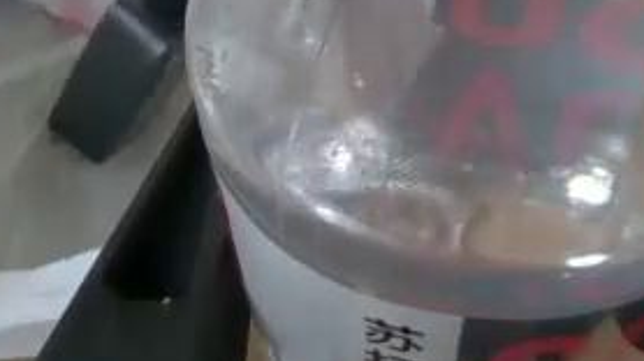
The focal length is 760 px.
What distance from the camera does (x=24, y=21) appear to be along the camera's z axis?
1.310ft

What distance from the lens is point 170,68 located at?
0.33 m

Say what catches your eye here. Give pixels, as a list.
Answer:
- bottle (520, 107)

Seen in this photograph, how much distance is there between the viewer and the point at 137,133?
1.238 ft

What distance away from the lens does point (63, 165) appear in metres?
0.37

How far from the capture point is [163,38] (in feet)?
1.04

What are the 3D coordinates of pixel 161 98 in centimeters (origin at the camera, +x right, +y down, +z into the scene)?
(-7.4, -3.9, 35.6)

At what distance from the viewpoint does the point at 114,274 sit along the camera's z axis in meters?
0.08

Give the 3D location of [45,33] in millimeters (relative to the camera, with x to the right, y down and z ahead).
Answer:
(-146, -79, 404)

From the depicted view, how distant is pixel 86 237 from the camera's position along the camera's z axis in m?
0.35

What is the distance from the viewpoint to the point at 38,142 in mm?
372
